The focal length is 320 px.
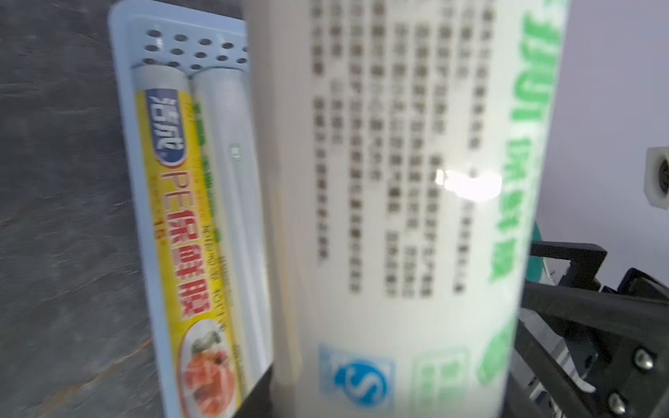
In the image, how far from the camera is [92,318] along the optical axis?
0.775ft

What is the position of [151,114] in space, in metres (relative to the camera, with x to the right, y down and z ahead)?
(-0.122, -0.062, 0.236)

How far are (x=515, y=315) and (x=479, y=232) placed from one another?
0.84 inches

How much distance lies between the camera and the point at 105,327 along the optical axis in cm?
23.9

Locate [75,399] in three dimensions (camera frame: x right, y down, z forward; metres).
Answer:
(-0.153, 0.106, 0.227)

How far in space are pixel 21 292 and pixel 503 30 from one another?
0.925ft

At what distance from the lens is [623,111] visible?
0.51 m

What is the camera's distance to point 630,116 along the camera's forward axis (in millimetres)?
498

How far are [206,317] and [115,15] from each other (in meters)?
0.18

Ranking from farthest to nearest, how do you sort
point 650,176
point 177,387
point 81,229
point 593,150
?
1. point 593,150
2. point 81,229
3. point 177,387
4. point 650,176

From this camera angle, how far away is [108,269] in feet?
0.80

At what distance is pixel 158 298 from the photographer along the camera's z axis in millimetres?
184

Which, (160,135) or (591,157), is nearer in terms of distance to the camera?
(160,135)

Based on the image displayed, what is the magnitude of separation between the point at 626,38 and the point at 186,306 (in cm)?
74.3

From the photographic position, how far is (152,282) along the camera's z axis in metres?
0.18

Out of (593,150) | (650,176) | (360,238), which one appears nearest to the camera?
(360,238)

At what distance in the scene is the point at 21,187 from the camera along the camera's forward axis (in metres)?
0.23

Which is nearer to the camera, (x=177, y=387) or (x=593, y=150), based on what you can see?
(x=177, y=387)

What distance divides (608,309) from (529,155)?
0.11 metres

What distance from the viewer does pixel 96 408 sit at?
231 millimetres

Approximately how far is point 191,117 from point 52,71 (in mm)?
92

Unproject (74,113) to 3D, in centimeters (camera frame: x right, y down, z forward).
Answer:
(-17.8, -6.4, 24.8)

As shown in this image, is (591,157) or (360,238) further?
(591,157)
